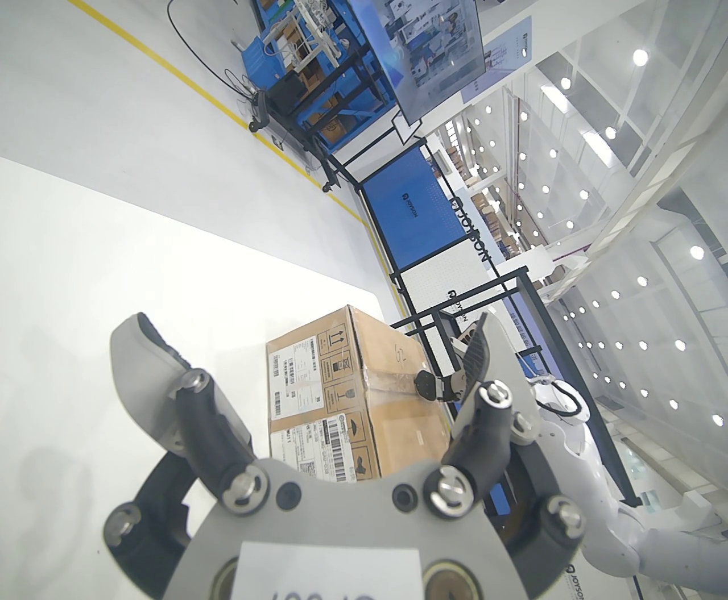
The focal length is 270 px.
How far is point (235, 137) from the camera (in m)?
1.864
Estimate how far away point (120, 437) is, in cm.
23.2
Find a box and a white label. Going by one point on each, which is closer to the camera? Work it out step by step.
Box: pixel (347, 415), depth ≈ 32.5 cm
White label: pixel (294, 374), depth ≈ 39.0 cm
Comparison: 32.5 < 39.0
Closer to the camera: box
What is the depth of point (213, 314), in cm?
39.1
